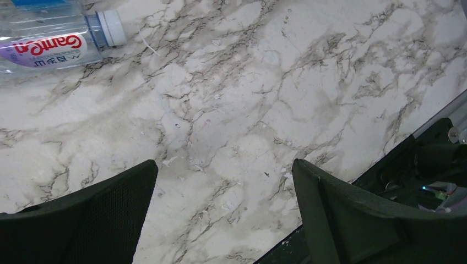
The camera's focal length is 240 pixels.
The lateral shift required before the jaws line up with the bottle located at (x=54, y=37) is 144 mm to the left.
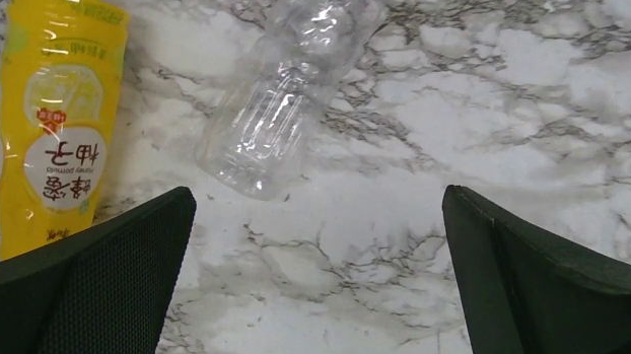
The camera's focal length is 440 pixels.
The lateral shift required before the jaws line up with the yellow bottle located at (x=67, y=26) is 149 mm to the left.
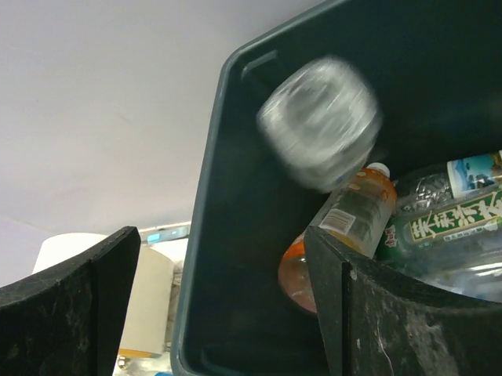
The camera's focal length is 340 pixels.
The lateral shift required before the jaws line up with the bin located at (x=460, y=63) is 190 mm to the right.
